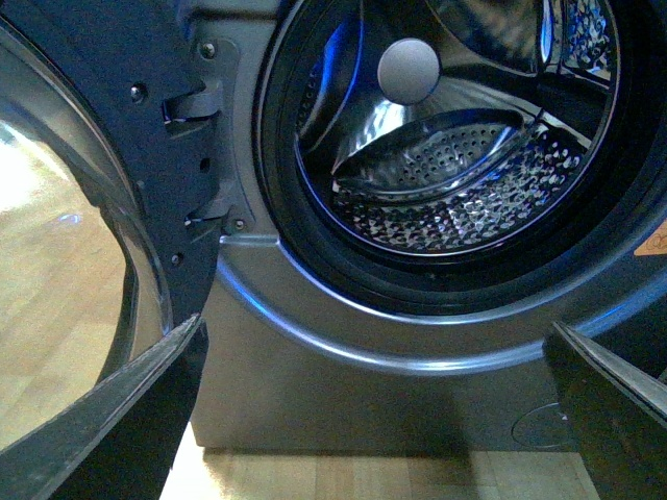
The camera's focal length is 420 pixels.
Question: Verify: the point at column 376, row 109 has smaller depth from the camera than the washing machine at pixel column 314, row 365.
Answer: No.

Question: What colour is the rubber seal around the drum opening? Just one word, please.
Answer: Black

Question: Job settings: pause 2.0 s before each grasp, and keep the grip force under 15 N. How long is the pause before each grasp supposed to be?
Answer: 2.0 s

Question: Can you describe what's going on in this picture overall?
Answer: The camera is looking into the open round door of a front-loading washer, with a shiny perforated metal drum inside. The door is swung out to the left, and a wood-look floor shows beside and below the appliance. Two dark gripper fingers reach in from the lower corners.

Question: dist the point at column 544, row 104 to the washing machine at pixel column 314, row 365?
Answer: 61 cm.

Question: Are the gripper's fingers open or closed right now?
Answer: Open, with a wide gap

